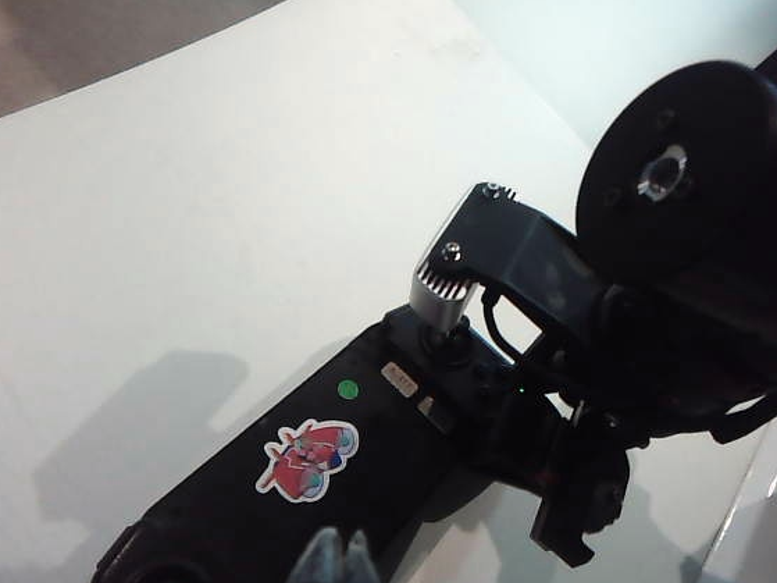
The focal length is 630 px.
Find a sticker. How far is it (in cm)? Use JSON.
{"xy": [323, 459], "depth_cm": 28.3}
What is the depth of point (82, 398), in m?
0.283
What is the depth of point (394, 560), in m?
0.305
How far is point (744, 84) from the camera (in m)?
0.160
